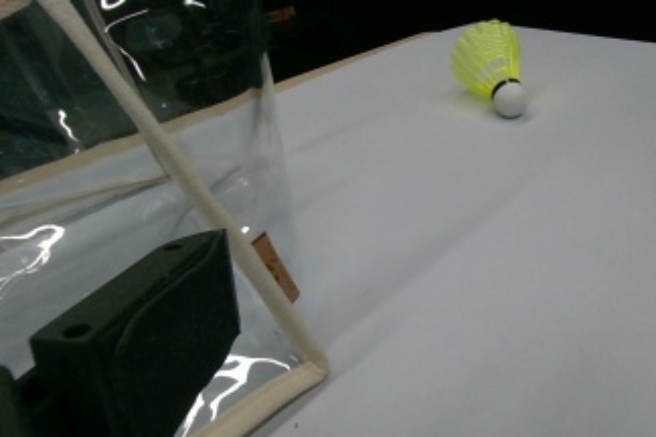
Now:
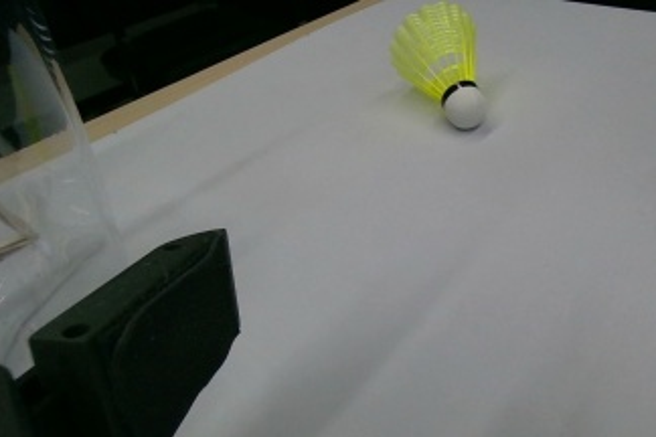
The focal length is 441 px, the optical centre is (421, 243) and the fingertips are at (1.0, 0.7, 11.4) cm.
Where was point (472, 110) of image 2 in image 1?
[516, 101]
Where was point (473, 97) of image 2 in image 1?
[517, 91]
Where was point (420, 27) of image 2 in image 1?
[477, 38]
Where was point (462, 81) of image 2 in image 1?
[509, 78]
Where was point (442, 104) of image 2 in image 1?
[492, 96]
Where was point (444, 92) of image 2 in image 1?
[494, 87]
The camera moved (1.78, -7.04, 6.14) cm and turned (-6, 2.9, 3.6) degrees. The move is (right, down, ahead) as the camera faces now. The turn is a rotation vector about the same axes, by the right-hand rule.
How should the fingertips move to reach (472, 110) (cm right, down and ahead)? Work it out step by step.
In image 1: (516, 101)
Lens distortion: small
With the camera's turn undone = (516, 101) rotated by (6, -2.9, -3.6) degrees = (485, 44)
Parallax in y = 44 - 110 = -66 px
Pixels from centre = 44 - 243 = -199 px
Depth = (focal length * move down - pixels from centre * move ahead) / parallax = (441 * (-7.04) - (-199) * 6.14) / (-66) = (-3104.64 - (-1221.86)) / (-66) = -1882.78 / (-66) = 28.5 cm
Right of the camera = (x - centre x) * depth / focal length = (472 - 421) * 28.5 / 441 = 3.3 cm
Down from the camera = (y - centre y) * depth / focal length = (110 - 243) * 28.5 / 441 = -8.6 cm
Offset = (right, down, depth) - fingertips = (3.3, -8.6, 28.5) - (1.0, 0.7, 11.4) = (2.3, -9.3, 17.1) cm
Between the fingers? no
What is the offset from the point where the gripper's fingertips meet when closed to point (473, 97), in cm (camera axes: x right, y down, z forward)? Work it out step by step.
In image 1: (517, 91)
Lens distortion: small
With the camera's turn undone = (517, 91) rotated by (6, -2.9, -3.6) degrees = (486, 34)
Parallax in y = 34 - 97 = -63 px
Pixels from centre = 34 - 243 = -209 px
Depth = (focal length * move down - pixels from centre * move ahead) / parallax = (441 * (-7.04) - (-209) * 6.14) / (-63) = (-3104.64 - (-1283.26)) / (-63) = -1821.38 / (-63) = 28.9 cm
Right of the camera = (x - centre x) * depth / focal length = (473 - 421) * 28.9 / 441 = 3.4 cm
Down from the camera = (y - centre y) * depth / focal length = (97 - 243) * 28.9 / 441 = -9.6 cm
Offset = (right, down, depth) - fingertips = (3.4, -9.6, 28.9) - (1.0, 0.7, 11.4) = (2.4, -10.3, 17.5) cm
Between the fingers? no
